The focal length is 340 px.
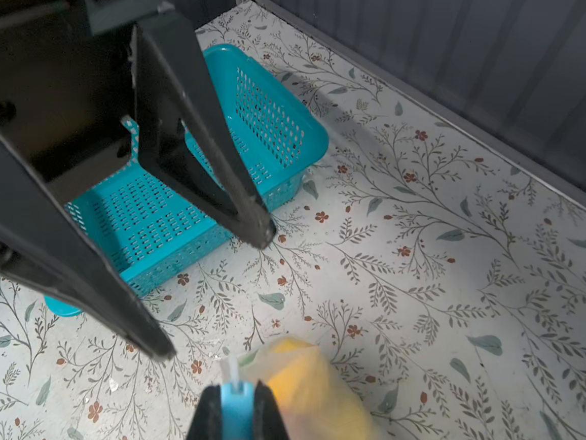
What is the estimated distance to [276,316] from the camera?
0.409 meters

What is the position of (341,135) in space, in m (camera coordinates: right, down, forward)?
(0.070, -0.123, 0.543)

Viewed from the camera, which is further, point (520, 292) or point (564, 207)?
point (564, 207)

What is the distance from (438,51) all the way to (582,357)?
15.62 inches

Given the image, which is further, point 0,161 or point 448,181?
point 448,181

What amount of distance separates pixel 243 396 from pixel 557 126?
540 mm

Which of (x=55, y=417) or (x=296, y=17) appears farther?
(x=296, y=17)

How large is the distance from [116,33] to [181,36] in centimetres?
2.1

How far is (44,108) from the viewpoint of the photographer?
0.325ft

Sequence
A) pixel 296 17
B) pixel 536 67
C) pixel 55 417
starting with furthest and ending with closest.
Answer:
pixel 296 17 > pixel 536 67 > pixel 55 417

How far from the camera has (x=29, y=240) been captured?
0.244ft

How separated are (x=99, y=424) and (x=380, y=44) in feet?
2.188

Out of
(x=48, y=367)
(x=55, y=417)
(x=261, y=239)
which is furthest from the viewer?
(x=48, y=367)

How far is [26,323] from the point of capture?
40.7 cm

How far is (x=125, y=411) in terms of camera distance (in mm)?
360

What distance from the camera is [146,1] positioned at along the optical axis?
0.367ft

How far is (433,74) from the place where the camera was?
0.571 meters

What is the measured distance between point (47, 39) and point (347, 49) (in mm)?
631

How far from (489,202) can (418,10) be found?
0.278m

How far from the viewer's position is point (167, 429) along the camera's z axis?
0.352 m

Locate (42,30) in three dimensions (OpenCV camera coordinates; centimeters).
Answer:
(-7.3, -5.2, 8.9)

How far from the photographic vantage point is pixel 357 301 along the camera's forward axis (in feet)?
1.365

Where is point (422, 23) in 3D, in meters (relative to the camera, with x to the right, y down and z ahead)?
(0.185, -0.272, 0.533)
